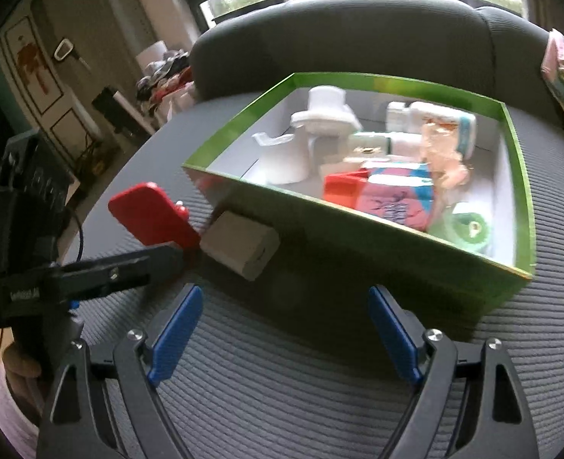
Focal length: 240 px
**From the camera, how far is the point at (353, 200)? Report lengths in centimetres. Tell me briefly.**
The camera sees the point at (353, 200) at a depth of 15.6 cm.

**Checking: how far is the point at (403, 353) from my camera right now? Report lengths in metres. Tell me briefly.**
Relative to the camera, the point at (403, 353) sits at a depth of 0.069 m.

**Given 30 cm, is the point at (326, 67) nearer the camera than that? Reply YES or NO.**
NO.

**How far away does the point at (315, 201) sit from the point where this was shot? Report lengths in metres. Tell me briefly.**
The distance between the lens and the point at (315, 201) is 0.125 m.

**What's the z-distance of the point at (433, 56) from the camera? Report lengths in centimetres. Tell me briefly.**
Seen from the camera, the point at (433, 56) lies at a depth of 28.4 cm.

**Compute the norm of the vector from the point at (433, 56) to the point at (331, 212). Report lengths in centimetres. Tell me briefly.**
The point at (331, 212) lies at a distance from the point at (433, 56) of about 44.3 cm.

